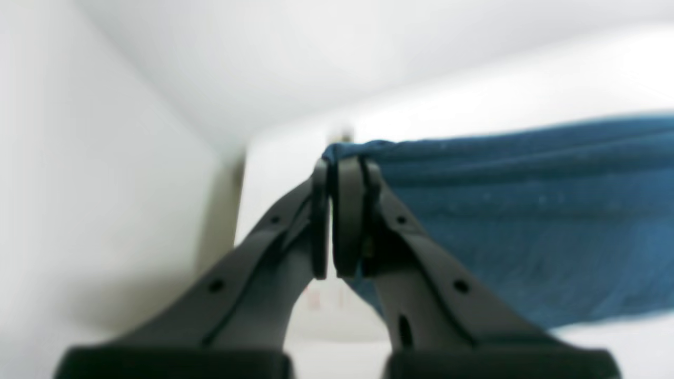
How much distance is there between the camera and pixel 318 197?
0.314 ft

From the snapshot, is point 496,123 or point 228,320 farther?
point 496,123

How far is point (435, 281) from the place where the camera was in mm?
64

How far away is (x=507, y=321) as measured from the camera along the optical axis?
2.17 inches

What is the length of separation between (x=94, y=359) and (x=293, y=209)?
0.189 feet

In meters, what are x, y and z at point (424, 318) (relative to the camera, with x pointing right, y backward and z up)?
(0.019, -0.067, -0.029)

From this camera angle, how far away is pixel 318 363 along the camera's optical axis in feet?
1.326

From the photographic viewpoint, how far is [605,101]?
456mm

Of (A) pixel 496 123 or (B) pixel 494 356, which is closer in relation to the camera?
(B) pixel 494 356

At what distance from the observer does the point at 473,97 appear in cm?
55.2

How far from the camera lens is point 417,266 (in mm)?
71

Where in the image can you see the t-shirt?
(516, 221)

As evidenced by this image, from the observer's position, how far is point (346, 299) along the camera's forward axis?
443mm

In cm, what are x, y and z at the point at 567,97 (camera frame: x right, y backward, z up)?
(38.3, -48.2, 16.2)

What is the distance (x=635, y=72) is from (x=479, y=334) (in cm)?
65.5

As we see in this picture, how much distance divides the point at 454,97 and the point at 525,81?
127 millimetres

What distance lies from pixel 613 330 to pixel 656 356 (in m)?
0.044
